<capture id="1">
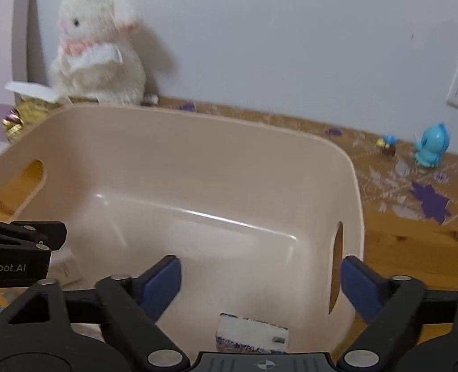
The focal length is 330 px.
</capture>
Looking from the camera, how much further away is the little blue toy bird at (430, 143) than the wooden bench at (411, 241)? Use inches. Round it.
approximately 4 inches
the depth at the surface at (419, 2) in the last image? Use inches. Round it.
approximately 15 inches
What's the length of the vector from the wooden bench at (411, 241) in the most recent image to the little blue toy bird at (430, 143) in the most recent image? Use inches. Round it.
approximately 7 inches
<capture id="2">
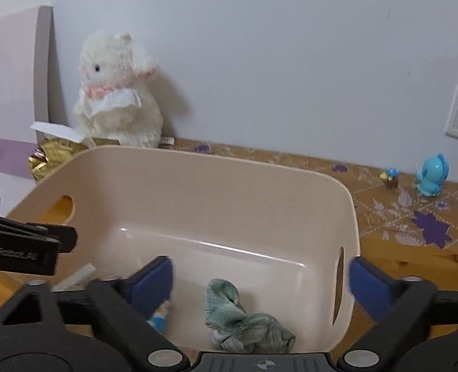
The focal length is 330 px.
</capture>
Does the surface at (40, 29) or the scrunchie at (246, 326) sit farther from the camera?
the surface at (40, 29)
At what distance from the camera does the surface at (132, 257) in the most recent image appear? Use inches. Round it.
approximately 15 inches
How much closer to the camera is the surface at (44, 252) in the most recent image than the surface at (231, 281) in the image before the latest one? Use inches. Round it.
6 inches
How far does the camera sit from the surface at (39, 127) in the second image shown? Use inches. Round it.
approximately 19 inches
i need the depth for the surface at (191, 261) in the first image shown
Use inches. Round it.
approximately 13 inches
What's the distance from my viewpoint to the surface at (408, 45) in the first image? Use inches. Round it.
approximately 17 inches
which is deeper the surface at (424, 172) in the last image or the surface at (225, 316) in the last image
the surface at (424, 172) in the last image
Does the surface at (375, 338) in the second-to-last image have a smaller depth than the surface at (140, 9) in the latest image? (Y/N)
Y
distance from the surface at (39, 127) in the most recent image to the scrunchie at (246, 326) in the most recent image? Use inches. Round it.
approximately 17 inches
